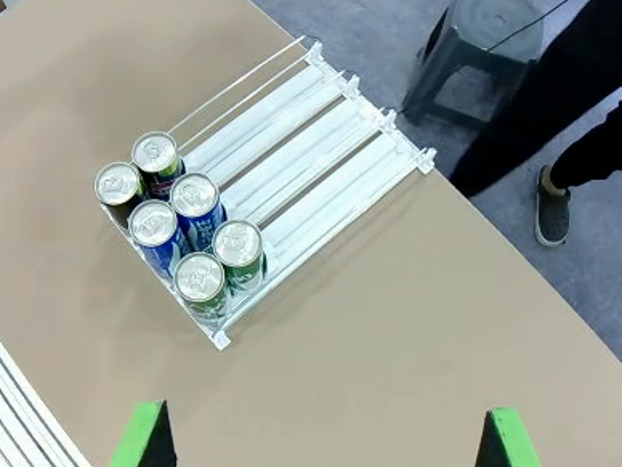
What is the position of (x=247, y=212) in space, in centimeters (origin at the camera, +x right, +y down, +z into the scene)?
(-8.2, -2.7, 74.2)

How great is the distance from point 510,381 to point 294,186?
37.8 centimetres

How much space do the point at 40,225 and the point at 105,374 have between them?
0.737 feet

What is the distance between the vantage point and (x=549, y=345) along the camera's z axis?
27.93 inches

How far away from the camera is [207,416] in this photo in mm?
661

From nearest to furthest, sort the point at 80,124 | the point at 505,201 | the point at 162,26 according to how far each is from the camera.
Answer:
the point at 80,124, the point at 162,26, the point at 505,201

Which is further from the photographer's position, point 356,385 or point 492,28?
point 492,28

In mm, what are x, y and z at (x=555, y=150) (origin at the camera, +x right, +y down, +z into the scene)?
(841, -294, 1860)

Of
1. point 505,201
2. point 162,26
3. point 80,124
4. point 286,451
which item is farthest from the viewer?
point 505,201

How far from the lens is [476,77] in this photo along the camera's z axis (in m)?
1.88

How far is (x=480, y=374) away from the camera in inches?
27.27

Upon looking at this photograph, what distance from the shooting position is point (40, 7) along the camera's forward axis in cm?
84.8

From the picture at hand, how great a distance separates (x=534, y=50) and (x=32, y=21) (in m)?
1.24

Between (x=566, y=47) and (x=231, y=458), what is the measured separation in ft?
3.19

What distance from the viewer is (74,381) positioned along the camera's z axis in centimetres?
66.5

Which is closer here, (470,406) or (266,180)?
(470,406)

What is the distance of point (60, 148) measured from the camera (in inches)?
30.13

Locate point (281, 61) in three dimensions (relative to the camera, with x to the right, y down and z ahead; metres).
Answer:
(-0.044, -0.253, 0.827)

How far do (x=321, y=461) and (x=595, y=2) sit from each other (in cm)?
93.8

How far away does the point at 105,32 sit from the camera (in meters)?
0.83

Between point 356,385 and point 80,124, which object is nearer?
point 356,385

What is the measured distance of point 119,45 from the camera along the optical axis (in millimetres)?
826

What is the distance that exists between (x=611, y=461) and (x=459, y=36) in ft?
3.74
